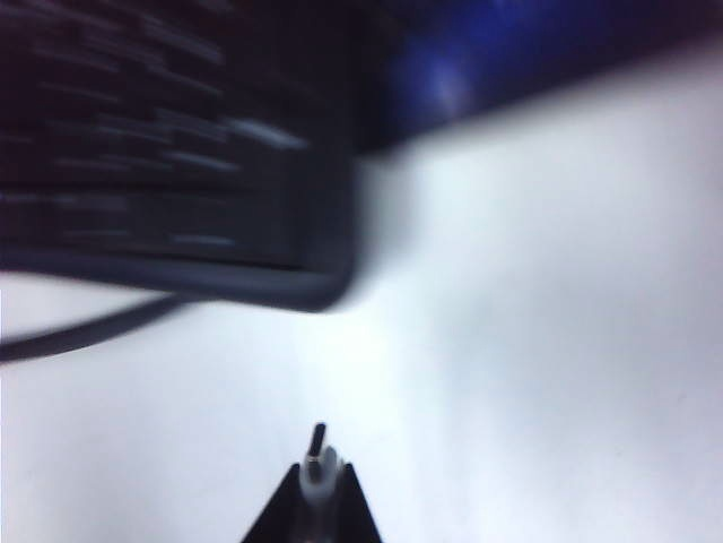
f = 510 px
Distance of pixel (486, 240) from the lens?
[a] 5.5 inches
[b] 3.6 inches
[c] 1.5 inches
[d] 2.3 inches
a
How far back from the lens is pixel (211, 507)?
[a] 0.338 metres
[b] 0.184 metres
b
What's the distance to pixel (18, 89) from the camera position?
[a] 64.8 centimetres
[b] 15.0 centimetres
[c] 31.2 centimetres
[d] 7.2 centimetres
b
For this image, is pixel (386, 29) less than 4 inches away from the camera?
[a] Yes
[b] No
b
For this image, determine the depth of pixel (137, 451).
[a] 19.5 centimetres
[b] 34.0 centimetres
a
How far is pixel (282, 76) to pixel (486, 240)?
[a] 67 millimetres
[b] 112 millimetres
a
